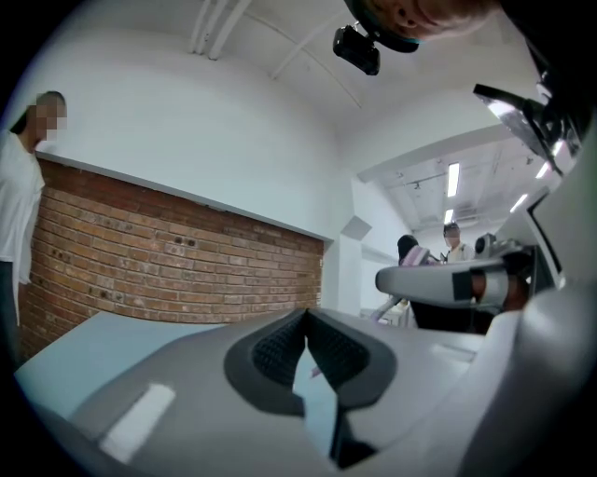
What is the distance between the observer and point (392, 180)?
8.601 feet

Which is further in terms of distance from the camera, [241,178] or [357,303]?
[357,303]

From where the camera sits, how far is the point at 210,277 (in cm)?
67.9

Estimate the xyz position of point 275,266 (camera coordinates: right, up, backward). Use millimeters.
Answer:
(-175, -209, -961)

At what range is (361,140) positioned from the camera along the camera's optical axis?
52.61 inches

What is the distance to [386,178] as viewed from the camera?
258.3 cm

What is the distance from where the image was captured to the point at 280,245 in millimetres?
1012

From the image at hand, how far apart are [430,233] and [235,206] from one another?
20.943ft

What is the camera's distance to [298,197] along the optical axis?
1.017 meters

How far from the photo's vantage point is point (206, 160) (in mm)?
618

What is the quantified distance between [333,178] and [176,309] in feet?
5.332

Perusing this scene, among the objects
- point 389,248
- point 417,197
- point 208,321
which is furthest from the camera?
point 417,197

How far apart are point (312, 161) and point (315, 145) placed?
24.9cm

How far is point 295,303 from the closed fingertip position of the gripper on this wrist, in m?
1.011

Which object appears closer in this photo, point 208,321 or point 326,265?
point 208,321

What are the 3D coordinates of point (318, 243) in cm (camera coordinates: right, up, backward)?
(16.3, -6.0, -127.9)

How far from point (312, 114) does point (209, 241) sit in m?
1.809

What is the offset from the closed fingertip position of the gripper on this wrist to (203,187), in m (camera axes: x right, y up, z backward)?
(-0.494, 0.302, -0.494)

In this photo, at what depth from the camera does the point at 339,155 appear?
1551mm

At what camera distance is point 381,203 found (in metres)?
2.550

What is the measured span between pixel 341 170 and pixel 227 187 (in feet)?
3.693

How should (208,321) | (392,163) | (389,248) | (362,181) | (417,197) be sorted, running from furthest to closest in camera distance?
(417,197) > (389,248) > (362,181) > (392,163) > (208,321)

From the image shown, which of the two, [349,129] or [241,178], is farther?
[349,129]

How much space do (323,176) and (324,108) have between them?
1122 millimetres

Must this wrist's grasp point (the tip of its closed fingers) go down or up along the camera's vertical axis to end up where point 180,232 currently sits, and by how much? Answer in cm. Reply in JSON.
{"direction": "up", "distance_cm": 7.8}

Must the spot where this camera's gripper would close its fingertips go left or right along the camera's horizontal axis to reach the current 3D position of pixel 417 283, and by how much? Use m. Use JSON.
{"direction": "right", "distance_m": 0.079}

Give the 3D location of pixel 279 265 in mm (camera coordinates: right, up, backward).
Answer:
(-152, -206, -980)
